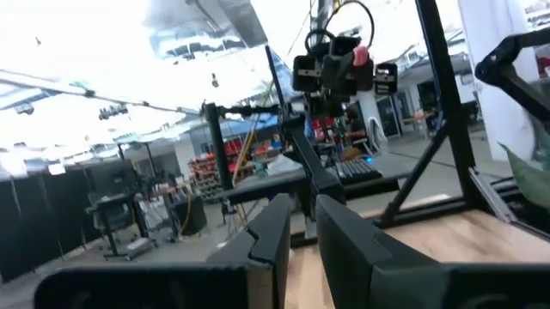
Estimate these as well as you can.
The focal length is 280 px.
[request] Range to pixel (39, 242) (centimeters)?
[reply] ~362.7 centimeters
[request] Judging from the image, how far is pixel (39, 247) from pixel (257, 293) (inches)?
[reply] ~192.9 inches
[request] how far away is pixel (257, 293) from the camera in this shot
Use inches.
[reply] ~1.5 inches
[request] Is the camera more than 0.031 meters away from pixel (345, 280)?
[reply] Yes
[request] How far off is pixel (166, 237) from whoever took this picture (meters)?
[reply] ~4.018 meters
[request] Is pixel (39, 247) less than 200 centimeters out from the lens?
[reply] No
